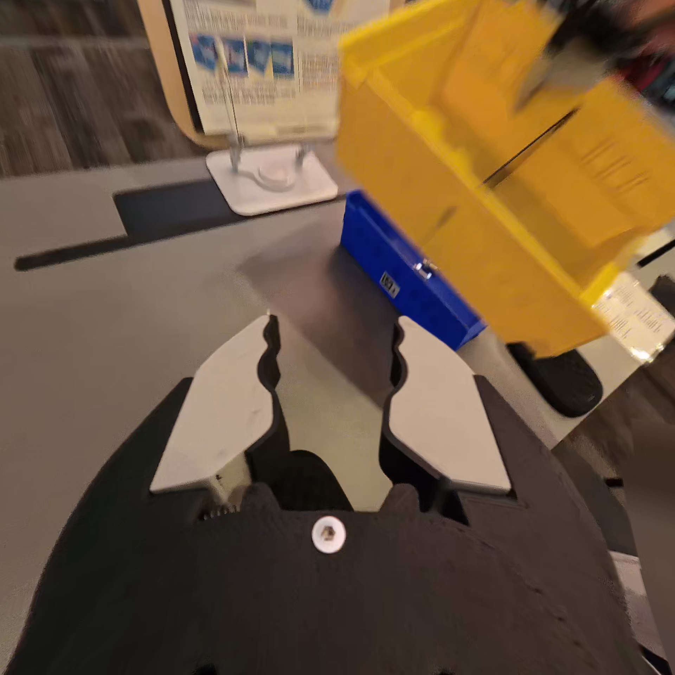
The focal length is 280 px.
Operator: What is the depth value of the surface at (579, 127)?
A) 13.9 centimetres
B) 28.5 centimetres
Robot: B) 28.5 centimetres
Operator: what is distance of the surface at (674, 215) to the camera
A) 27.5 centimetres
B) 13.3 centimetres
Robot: A) 27.5 centimetres
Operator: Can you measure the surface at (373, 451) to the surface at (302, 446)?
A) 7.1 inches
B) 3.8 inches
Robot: B) 3.8 inches
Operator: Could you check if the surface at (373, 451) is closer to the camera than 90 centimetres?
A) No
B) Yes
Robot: B) Yes
